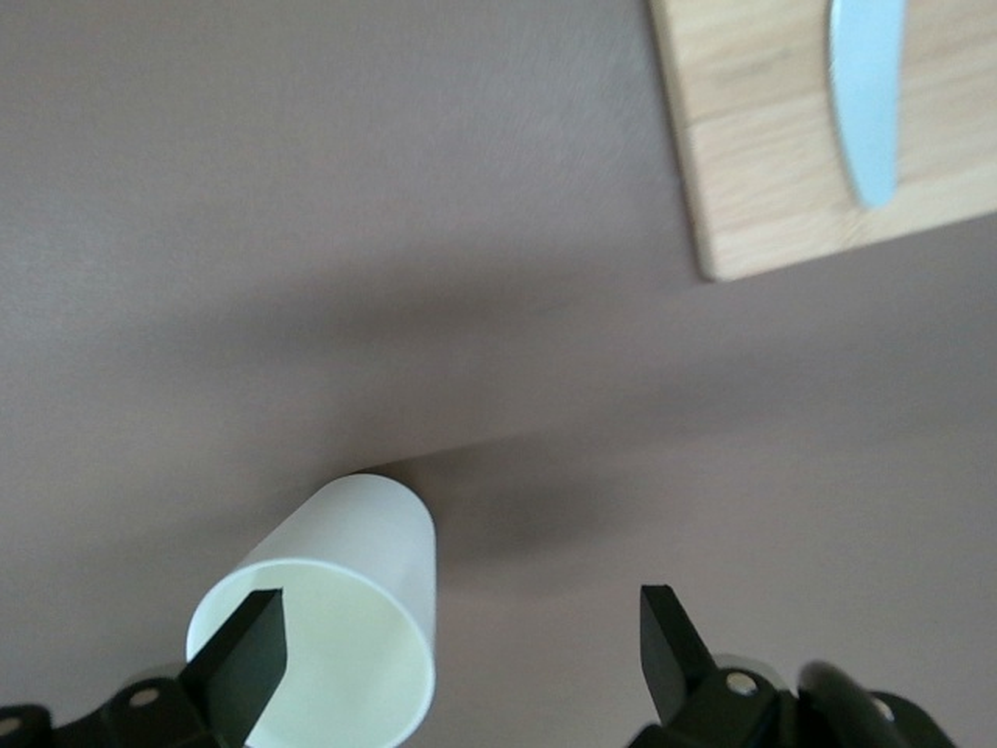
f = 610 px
Query: Ignoring left-right and up-down, how far ahead of the fingers along the gripper's pointing direction is the cutting board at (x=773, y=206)?
Options: 2.1 in | 1.4 in
Result: 2.1 in
Query: Does reaching the cutting board mean moving the hand left or right?
Options: right | left
Result: right
Query: To get the cutting board straight ahead of the gripper, up or down in its camera view?
Options: up | down
Result: up
